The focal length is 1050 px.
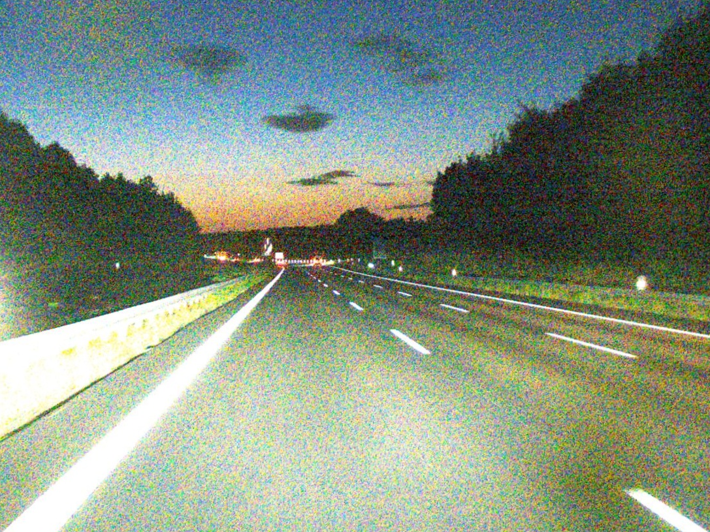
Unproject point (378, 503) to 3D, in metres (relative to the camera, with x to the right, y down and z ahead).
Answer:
(0.15, 1.46, 6.81)

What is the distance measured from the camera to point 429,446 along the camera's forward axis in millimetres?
9052

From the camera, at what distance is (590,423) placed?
10.5 m

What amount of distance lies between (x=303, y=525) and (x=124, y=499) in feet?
4.36

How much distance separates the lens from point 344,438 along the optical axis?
9543 millimetres

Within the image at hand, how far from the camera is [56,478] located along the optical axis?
24.5 feet

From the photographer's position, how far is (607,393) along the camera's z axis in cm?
1321

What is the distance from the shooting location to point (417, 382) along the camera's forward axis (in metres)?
14.0

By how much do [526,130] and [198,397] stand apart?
2614 inches

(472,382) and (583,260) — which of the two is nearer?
(472,382)

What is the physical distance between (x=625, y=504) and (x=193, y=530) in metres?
2.91

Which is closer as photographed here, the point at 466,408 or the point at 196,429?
the point at 196,429

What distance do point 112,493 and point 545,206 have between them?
205ft

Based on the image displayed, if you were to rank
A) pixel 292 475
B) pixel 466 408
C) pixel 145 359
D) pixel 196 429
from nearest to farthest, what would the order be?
1. pixel 292 475
2. pixel 196 429
3. pixel 466 408
4. pixel 145 359

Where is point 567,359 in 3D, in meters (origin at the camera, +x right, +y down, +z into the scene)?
(3.57, 1.51, 17.84)

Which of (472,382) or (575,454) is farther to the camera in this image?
(472,382)

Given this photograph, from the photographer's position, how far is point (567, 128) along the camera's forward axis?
69546 millimetres

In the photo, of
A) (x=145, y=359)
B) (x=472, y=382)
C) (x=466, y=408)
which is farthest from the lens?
(x=145, y=359)

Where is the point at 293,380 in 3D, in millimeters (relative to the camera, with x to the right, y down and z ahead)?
(-820, 1464, 14105)

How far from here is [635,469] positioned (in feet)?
27.4

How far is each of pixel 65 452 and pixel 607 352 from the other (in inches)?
514

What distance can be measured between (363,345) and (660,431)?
10377mm

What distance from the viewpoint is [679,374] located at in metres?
15.7
